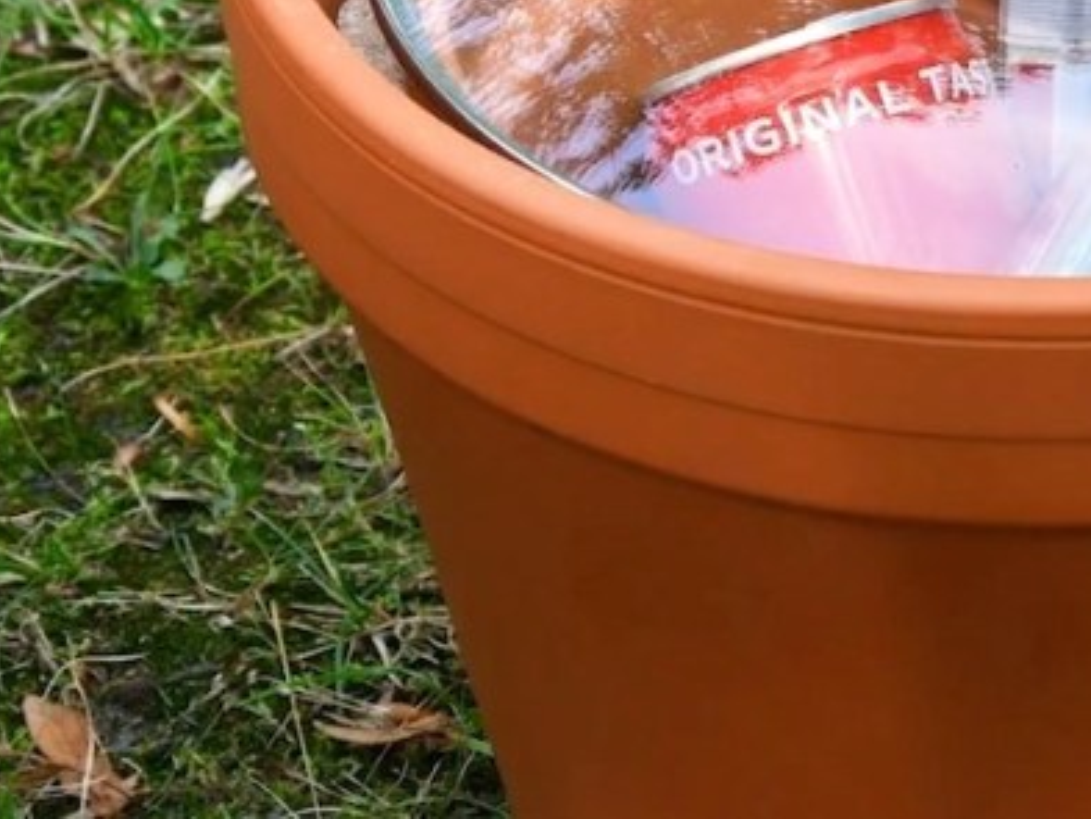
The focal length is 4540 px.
Estimate how far the red soda can @ [845, 142] lies from the spot at [328, 426] in the physical scene. (in centimetres) Digits only. 29.5
What's the distance from my viewpoint to the red soda can @ [845, 142] in centimetres? Digits only. 73.9
Need depth of the flower pot rim from the camera. (in centimetres) Digits only. 65.1
What's the z-distance of the spot at [528, 351] from the camera in centimetres? Digits only. 68.3
What distance separates the spot at [809, 576] from the camera in centimetres? Digits only. 69.9
What's the range from the camera to the spot at [981, 451] in centimetres? Digits only. 66.5
